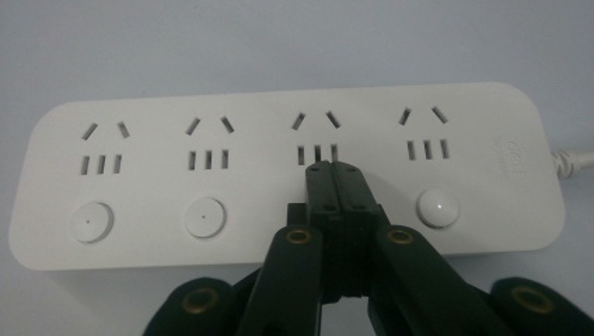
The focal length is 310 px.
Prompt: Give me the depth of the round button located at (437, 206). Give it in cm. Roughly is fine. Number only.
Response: 11

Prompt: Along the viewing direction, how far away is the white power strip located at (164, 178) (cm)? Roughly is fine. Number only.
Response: 12

